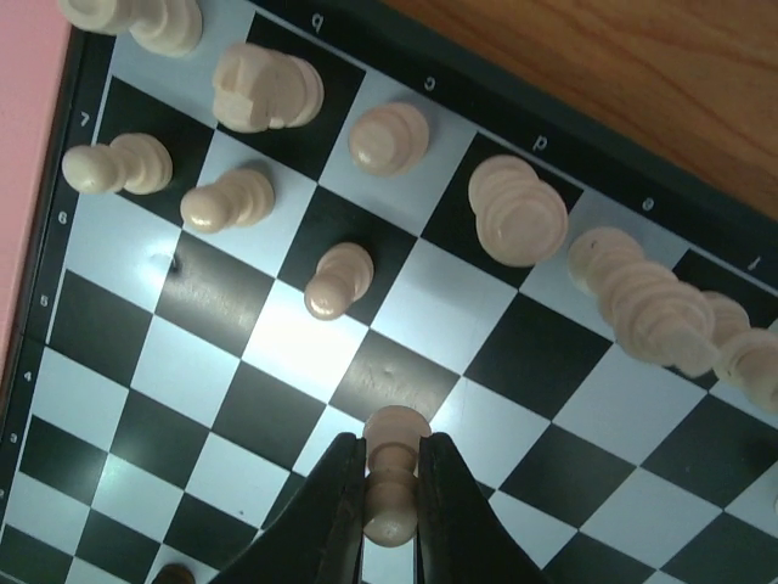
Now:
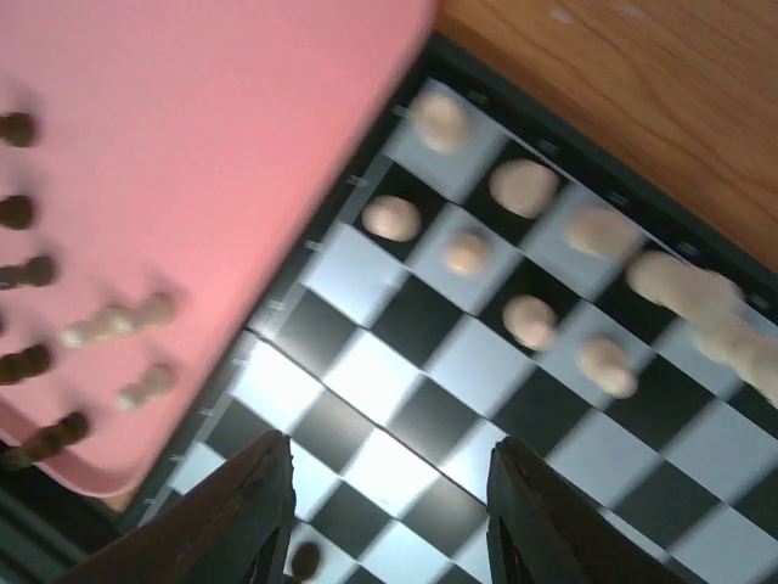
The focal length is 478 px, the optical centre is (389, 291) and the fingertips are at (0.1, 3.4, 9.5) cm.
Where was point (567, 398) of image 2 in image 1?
[414, 362]
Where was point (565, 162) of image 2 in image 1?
[350, 42]
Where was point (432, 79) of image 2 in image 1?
out of view
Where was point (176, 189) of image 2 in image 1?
out of view
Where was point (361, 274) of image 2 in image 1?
[129, 245]
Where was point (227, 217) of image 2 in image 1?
out of view
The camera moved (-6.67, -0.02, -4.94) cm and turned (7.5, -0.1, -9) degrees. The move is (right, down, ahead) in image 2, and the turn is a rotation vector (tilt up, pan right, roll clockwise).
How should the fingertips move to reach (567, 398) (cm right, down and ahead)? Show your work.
Match in image 1: (414, 362)
Lens distortion: small
Corrected for the turn = (414, 362) rotated by (-7.5, 0.1, 9) degrees = (399, 431)
Disparity in x = 399 - 567 = -168 px
Pixels from centre = 399 - 389 = 10 px
Depth = (focal length * move right - pixels from centre * move ahead) / disparity = (478 * (-6.67) - 10 * (-4.94)) / (-168) = (-3188.26 - (-49.4)) / (-168) = -3138.86 / (-168) = 18.7 cm
Right of the camera = (x - centre x) * depth / focal length = (567 - 389) * 18.7 / 478 = 7.0 cm
Down from the camera = (y - centre y) * depth / focal length = (398 - 291) * 18.7 / 478 = 4.2 cm
Offset = (right, down, depth) - fingertips = (7.0, 4.2, 18.7) - (0.1, 3.4, 9.5) = (6.9, 0.8, 9.2) cm
Would closing now pinch that exact spot? no
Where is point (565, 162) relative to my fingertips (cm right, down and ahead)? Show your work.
Match in image 1: (350, 42)
Lens distortion: small
Corrected for the turn = (350, 42) rotated by (-7.5, 0.1, 9) degrees = (385, 114)
Disparity in x = 385 - 565 = -180 px
Pixels from centre = 385 - 389 = -4 px
Depth = (focal length * move right - pixels from centre * move ahead) / disparity = (478 * (-6.67) - (-4) * (-4.94)) / (-180) = (-3188.26 - 19.76) / (-180) = -3208.02 / (-180) = 17.8 cm
Right of the camera = (x - centre x) * depth / focal length = (565 - 389) * 17.8 / 478 = 6.6 cm
Down from the camera = (y - centre y) * depth / focal length = (162 - 291) * 17.8 / 478 = -4.8 cm
Offset = (right, down, depth) - fingertips = (6.6, -4.8, 17.8) - (0.1, 3.4, 9.5) = (6.5, -8.2, 8.3) cm
Would closing now pinch that exact spot? no
